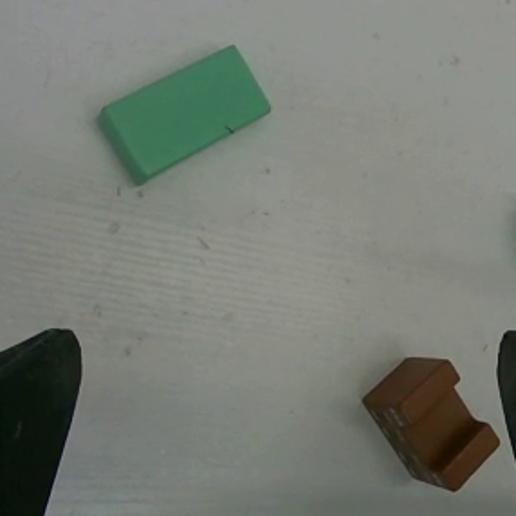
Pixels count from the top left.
<question>Scanning the photo from its right edge to its left, does the centre come before or after the brown notched wooden block at (415, 406)?</question>
<answer>after</answer>
<question>Splitting the image with a vertical line between the green block at (172, 118) and the brown notched wooden block at (415, 406), is the brown notched wooden block at (415, 406) in the left or right part?</question>
<answer>right</answer>
